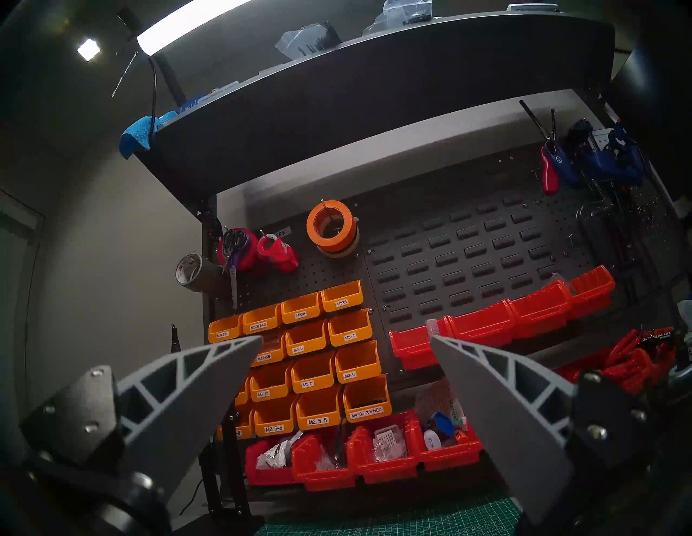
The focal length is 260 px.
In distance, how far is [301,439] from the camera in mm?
470

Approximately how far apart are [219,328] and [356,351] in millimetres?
344

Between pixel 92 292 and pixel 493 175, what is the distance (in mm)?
1678

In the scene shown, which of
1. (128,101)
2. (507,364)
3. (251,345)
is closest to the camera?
(507,364)

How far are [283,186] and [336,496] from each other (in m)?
0.943

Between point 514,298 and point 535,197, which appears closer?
point 514,298

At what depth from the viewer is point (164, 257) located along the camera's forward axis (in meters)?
0.991

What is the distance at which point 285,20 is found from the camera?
1084 millimetres

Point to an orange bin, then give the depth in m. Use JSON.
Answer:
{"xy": [346, 338], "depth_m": 0.549}

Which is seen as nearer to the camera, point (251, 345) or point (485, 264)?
point (251, 345)

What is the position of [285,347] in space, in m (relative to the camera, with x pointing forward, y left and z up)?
(0.582, 0.133, -0.175)

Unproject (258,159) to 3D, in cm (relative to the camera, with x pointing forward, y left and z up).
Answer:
(76.4, 25.9, 33.1)

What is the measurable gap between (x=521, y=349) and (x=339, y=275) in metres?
0.456

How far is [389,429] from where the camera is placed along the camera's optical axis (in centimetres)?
46.3

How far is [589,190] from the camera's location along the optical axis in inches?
22.33

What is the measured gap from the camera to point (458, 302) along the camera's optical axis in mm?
594

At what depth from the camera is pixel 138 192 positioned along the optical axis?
3.888ft

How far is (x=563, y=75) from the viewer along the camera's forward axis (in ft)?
2.031
